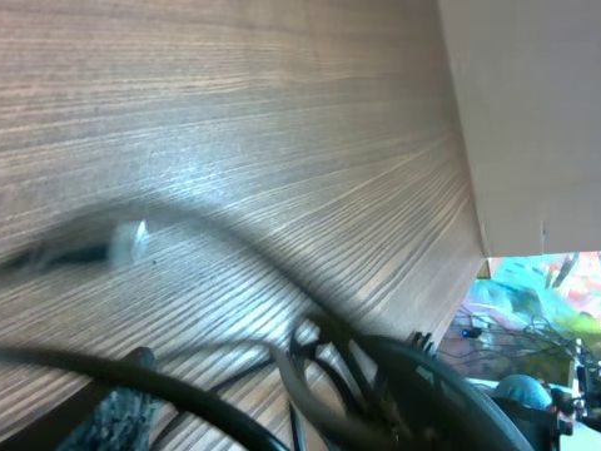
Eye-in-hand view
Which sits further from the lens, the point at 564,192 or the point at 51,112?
The point at 564,192
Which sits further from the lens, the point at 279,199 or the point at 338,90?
The point at 338,90
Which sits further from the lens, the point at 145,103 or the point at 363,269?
The point at 363,269
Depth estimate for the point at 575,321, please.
226.5 centimetres
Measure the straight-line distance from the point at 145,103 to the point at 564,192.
77.2 centimetres
